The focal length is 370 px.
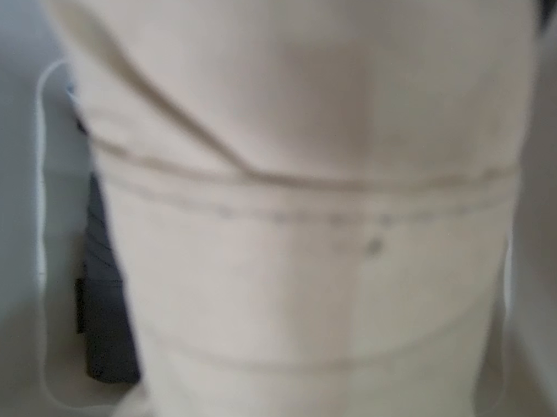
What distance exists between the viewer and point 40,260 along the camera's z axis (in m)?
0.217

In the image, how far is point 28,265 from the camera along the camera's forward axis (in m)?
0.210

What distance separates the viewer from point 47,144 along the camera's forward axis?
0.731 feet

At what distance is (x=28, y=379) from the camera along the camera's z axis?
0.203 metres

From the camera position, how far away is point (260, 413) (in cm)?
5.8

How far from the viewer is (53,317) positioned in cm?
22.4

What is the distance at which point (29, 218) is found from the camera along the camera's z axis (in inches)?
8.35

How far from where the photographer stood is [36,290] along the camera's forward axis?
0.703ft
